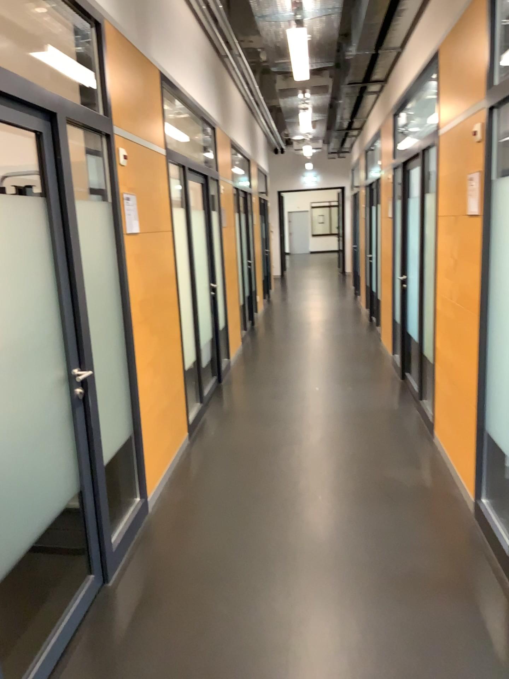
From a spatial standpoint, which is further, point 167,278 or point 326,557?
point 167,278

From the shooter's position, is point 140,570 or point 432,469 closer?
point 140,570

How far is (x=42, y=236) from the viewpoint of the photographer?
7.21 ft

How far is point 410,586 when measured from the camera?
8.22ft

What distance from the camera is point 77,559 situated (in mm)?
2795

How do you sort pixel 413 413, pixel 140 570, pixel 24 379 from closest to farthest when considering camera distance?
pixel 24 379 < pixel 140 570 < pixel 413 413

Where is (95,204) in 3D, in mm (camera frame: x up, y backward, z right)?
(635, -2824, -785)

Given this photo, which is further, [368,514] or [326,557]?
[368,514]

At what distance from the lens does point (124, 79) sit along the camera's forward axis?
3193mm

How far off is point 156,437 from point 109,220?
1.29 metres

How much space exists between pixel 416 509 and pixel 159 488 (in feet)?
4.90

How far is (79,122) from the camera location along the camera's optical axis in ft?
7.60

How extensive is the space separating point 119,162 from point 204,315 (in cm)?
194

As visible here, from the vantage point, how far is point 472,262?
114 inches

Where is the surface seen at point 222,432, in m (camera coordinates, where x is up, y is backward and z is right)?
(-0.79, -4.48, -0.24)

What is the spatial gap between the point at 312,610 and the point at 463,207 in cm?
203

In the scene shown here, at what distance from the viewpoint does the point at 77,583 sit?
2.63 meters

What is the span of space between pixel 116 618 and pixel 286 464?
167cm

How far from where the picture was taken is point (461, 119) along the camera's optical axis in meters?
2.84

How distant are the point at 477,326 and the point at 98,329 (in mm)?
1918

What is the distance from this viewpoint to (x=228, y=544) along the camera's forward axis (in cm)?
290

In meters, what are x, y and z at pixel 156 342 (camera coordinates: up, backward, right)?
(-0.06, -3.38, -0.58)

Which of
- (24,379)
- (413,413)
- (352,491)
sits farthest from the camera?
(413,413)
